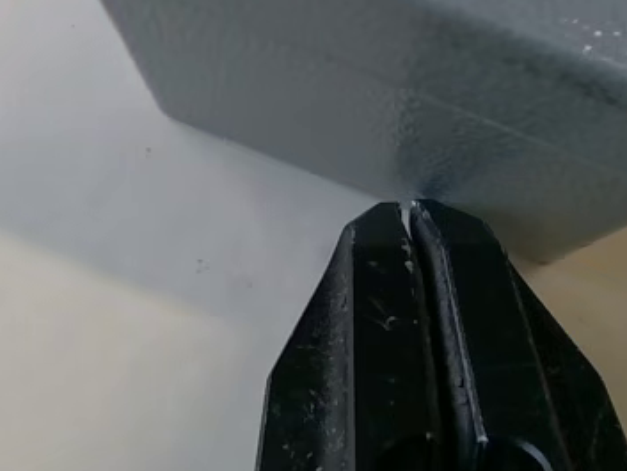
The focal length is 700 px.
How much deeper does the spot at pixel (x=309, y=253) sit in the image than the spot at pixel (x=507, y=164)?
Answer:
Around 1.1 in deeper.
nearer the camera? the spot at pixel (x=395, y=258) or the spot at pixel (x=171, y=383)
Answer:
The nearer one is the spot at pixel (x=395, y=258).
am i right that the spot at pixel (x=281, y=265) is further from camera than the spot at pixel (x=484, y=64)
Answer:
yes
Give me the direct distance from the spot at pixel (x=309, y=253) to the spot at pixel (x=395, y=258).
Answer:
It comes to 1.0 in.
What's the camera depth reading for the spot at pixel (x=395, y=182)?
Answer:
Maybe 3.7 in.
I want to know how far the spot at pixel (x=395, y=182) is from the spot at pixel (x=281, y=265).
Answer:
0.9 in
